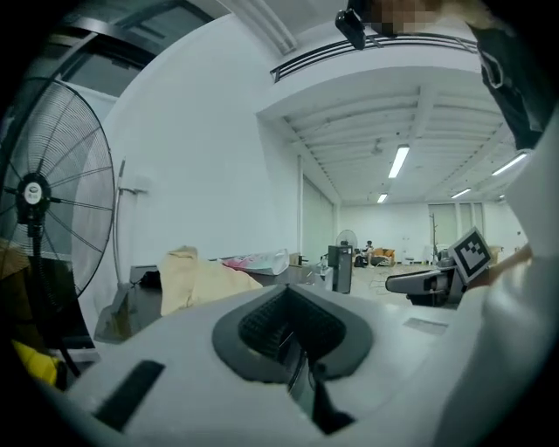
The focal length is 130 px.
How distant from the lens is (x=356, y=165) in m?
2.672

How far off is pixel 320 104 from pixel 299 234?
188.7 centimetres

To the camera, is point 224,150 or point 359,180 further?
point 359,180

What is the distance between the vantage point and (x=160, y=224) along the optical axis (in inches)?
23.75

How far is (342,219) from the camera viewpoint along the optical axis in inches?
207.21

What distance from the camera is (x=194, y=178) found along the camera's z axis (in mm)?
781

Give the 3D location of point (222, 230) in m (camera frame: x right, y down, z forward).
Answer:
(-0.476, 0.075, 0.977)

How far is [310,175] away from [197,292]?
302.3cm

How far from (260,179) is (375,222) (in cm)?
518.1

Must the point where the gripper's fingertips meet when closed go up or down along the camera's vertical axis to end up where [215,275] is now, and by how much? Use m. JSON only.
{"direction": "down", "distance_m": 0.062}

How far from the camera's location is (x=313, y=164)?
2669 millimetres

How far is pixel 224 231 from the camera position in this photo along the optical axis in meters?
1.000

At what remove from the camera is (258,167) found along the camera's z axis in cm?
133.9

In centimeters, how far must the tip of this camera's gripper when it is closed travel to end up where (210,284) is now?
18.9

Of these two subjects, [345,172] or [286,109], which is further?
[345,172]

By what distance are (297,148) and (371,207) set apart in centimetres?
440.6

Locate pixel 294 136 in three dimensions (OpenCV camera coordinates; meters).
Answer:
(0.185, -1.340, 1.867)

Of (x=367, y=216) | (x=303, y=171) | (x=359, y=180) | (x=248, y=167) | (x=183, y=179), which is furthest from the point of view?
(x=367, y=216)

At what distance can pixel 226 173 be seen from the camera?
1.009 metres

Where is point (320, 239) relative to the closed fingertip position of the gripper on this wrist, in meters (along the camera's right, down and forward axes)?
(1.031, 0.460, 3.491)

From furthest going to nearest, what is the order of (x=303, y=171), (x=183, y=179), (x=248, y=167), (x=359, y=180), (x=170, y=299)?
(x=359, y=180), (x=303, y=171), (x=248, y=167), (x=183, y=179), (x=170, y=299)

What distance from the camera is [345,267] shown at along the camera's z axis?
249.7cm

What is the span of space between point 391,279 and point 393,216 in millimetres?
5868

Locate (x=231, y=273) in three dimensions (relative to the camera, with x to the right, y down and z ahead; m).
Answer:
(-0.121, 0.124, 0.289)

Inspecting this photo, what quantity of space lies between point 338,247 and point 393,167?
188.2 cm

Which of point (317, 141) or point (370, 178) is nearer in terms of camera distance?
point (317, 141)

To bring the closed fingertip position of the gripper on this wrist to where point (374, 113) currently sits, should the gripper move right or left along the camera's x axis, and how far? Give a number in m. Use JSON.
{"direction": "right", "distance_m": 1.223}
